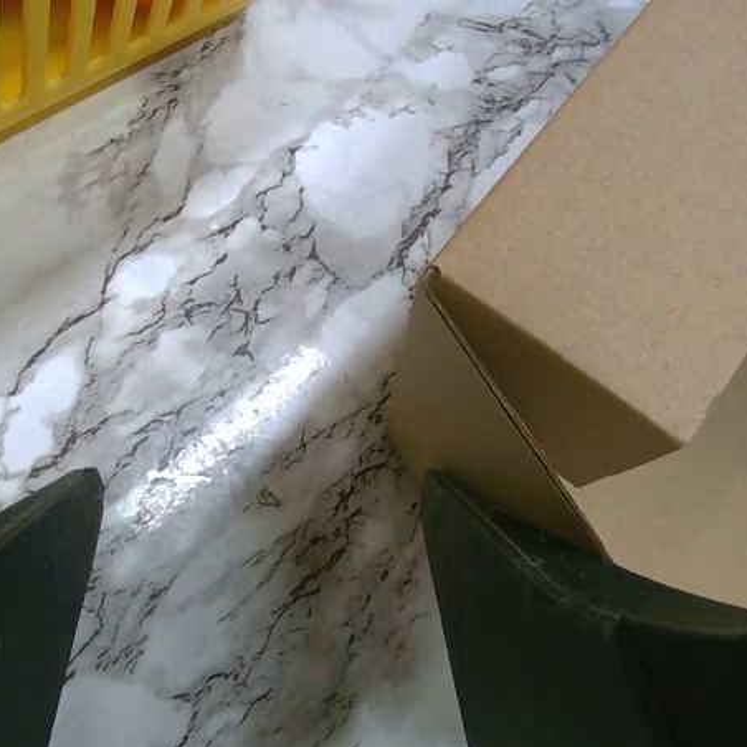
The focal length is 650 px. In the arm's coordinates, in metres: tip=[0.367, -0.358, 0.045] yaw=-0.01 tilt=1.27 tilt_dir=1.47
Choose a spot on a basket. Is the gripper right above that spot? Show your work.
Basket: pixel (35, 53)
Spot straight below the gripper: (235, 509)
Offset right in the image: about -0.063 m
Offset up in the image: about 0.100 m
Image right, in the arm's axes = (cos(yaw), sin(yaw)) = (cos(-0.01), sin(-0.01)) = (1.000, -0.010)
Image up, in the arm's axes = (-sin(yaw), cos(yaw)) = (0.010, 1.000)
Move = offset right * image right + offset up * image up = -0.063 * (1.000, -0.010) + 0.100 * (0.010, 1.000) = (-0.062, 0.101) m
Goal = tip + move = (0.367, -0.358) + (-0.062, 0.101) = (0.305, -0.257) m
Length of the move = sqrt((-0.062)^2 + 0.101^2) = 0.119 m
Lined up (within 0.02 m)? 0.119 >= 0.02, so no
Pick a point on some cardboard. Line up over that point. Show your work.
Cardboard: pixel (600, 301)
Spot straight below the gripper: (235, 509)
Offset right in the image: about 0.037 m
Offset up in the image: about 0.015 m
Image right, in the arm's axes = (cos(yaw), sin(yaw)) = (cos(-0.01), sin(-0.01)) = (1.000, -0.010)
Image up, in the arm's axes = (-sin(yaw), cos(yaw)) = (0.010, 1.000)
Move = offset right * image right + offset up * image up = 0.037 * (1.000, -0.010) + 0.015 * (0.010, 1.000) = (0.037, 0.015) m
Goal = tip + move = (0.367, -0.358) + (0.037, 0.015) = (0.404, -0.343) m
Length of the move = sqrt(0.037^2 + 0.015^2) = 0.040 m
Lined up already (within 0.02 m)? 0.040 >= 0.02, so no
